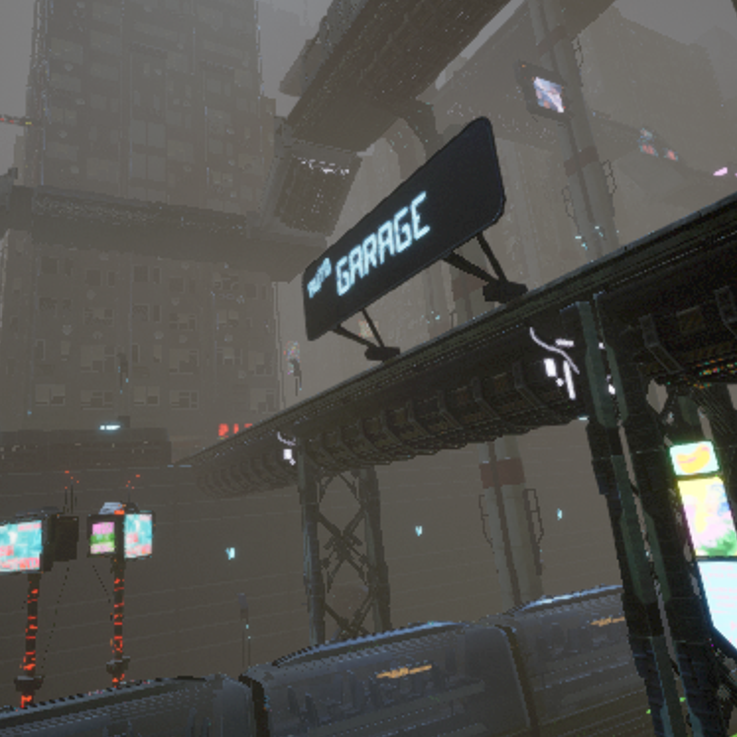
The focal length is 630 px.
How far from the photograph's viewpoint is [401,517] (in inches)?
1571

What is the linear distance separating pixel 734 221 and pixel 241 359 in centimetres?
4089

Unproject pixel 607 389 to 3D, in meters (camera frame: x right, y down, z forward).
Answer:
(4.55, 0.34, 12.26)

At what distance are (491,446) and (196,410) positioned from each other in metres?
25.1

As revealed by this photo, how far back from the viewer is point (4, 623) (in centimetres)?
2824

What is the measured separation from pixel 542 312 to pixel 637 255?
298 centimetres

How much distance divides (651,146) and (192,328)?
156 feet

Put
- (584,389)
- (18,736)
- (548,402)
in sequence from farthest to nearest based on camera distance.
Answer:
(18,736) > (548,402) > (584,389)

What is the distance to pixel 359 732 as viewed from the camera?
19.5 m

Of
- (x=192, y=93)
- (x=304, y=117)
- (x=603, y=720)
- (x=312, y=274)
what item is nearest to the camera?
(x=312, y=274)

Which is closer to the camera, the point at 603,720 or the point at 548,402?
the point at 548,402

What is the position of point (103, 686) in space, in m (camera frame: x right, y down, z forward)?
(-12.17, 14.40, 29.83)

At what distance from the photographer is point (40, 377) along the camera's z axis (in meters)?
40.1

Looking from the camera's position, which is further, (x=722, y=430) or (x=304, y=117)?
(x=304, y=117)

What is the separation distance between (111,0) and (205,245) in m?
27.8

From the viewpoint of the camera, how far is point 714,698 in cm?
1044

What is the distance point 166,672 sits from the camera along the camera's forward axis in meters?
31.2

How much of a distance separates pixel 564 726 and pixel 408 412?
37.3 feet

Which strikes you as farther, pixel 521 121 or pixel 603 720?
pixel 521 121

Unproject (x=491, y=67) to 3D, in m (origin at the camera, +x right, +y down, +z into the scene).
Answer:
(9.75, -23.99, 48.51)

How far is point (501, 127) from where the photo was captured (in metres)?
55.5

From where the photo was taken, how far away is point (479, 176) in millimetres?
10835

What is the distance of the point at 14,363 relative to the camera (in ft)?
143
